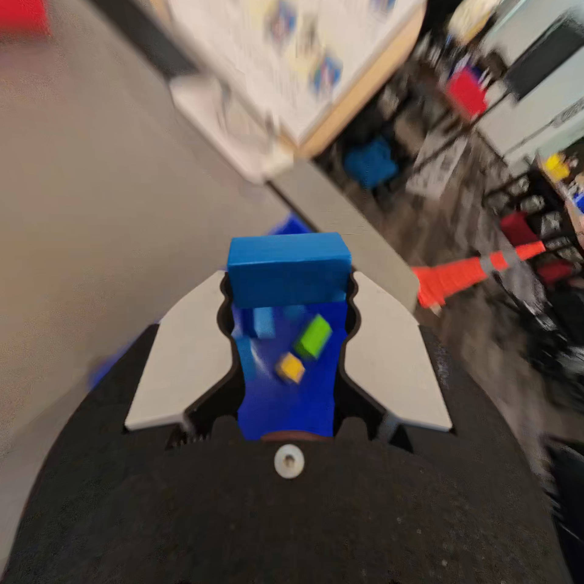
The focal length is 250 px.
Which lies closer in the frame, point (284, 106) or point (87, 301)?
point (87, 301)

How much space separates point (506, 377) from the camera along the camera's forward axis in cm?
205.7

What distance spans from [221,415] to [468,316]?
2.555 meters

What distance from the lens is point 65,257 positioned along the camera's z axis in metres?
0.279

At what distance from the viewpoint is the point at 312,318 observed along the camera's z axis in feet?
1.383

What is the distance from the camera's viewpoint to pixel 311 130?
1.176 feet

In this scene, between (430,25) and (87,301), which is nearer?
(87,301)

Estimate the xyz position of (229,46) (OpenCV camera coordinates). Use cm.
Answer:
(-8.7, -34.1, 34.0)

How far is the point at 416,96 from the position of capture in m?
1.526

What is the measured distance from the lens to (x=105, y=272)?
295 mm

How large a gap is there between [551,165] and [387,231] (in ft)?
9.616

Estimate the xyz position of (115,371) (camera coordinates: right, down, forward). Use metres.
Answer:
(-0.052, 0.023, 0.072)

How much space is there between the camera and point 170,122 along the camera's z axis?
1.397 ft

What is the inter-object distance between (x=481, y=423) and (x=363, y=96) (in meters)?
0.410

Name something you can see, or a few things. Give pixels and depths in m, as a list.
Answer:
- green block [312,336]: 0.371 m
- blue rectangular block [289,269]: 0.119 m
- yellow block [290,368]: 0.339 m
- blue bin [284,408]: 0.342 m
- light blue block [264,322]: 0.338 m
- orange cone [467,274]: 1.616 m

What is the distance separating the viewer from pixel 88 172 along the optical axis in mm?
326

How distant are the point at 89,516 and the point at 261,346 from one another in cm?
31.6

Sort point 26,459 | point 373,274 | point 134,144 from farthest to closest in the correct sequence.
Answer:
point 373,274 > point 134,144 > point 26,459
